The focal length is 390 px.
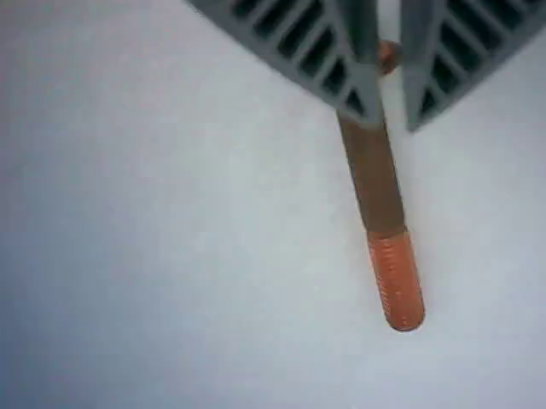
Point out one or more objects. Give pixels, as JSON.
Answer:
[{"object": "bolt", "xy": [380, 214]}]

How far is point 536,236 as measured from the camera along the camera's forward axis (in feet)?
0.597

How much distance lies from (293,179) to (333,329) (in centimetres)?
7.3

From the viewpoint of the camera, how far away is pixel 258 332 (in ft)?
0.535

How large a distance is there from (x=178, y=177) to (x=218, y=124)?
1.43 inches

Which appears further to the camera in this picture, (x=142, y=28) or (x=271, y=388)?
(x=142, y=28)

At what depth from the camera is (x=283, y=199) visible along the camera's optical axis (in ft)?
0.621

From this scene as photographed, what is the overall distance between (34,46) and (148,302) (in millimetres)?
167

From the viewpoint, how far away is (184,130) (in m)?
0.205

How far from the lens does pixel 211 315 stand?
166mm

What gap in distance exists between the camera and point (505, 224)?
0.607 feet

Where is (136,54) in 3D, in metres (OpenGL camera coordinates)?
(-0.074, 0.083, -0.224)

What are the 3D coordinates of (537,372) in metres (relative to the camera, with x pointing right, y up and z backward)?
(0.112, -0.071, -0.158)

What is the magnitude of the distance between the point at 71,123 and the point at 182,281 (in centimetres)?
10.7

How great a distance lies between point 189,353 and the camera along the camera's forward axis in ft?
0.524

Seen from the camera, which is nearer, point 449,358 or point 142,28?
point 449,358

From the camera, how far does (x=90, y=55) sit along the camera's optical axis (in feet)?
0.735
